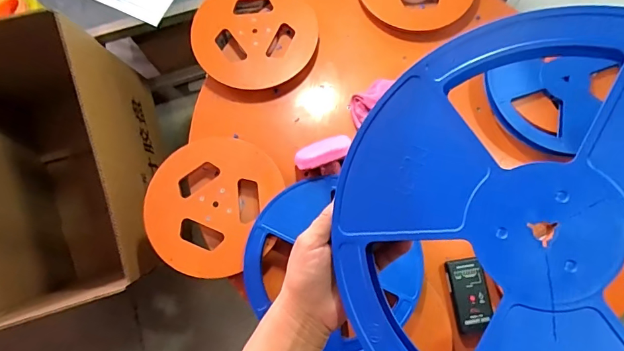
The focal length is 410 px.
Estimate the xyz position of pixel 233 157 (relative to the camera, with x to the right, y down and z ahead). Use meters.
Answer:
(-0.158, -0.037, 0.837)

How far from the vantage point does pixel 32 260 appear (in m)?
1.205

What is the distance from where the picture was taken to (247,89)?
34.22 inches

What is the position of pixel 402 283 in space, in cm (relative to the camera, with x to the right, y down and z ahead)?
(16.4, 19.4, 72.3)

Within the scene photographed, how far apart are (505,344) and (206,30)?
0.817 meters

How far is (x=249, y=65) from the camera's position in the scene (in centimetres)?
88.6

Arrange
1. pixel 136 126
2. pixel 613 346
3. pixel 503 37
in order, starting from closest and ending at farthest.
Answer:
pixel 613 346
pixel 503 37
pixel 136 126

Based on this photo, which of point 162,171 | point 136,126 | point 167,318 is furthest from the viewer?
point 167,318

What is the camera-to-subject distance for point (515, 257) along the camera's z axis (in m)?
0.291

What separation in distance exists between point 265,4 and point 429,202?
73.0 centimetres

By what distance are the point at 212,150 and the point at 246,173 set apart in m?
0.090

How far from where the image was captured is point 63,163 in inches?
50.69

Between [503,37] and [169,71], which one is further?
[169,71]

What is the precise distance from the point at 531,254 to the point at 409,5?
77.0 cm

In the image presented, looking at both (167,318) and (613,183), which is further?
(167,318)

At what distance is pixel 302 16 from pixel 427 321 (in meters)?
0.679

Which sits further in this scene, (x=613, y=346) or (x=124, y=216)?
(x=124, y=216)

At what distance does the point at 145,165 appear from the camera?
1.052m

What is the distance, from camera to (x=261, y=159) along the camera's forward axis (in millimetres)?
836

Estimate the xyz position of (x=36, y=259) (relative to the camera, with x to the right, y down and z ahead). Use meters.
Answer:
(-0.789, 0.241, 1.212)

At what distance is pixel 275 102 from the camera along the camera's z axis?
2.878 ft

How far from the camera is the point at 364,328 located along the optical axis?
335 mm

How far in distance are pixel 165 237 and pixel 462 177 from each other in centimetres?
61.3
